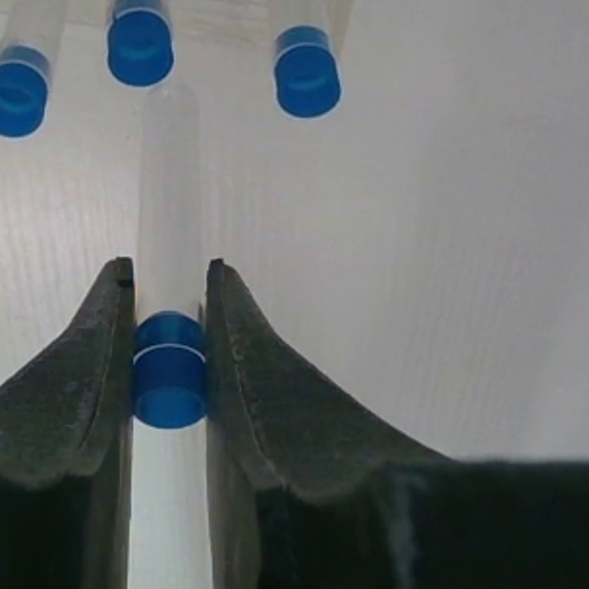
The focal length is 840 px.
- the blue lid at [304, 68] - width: 1.2 cm
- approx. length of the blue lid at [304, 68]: 1.8 cm
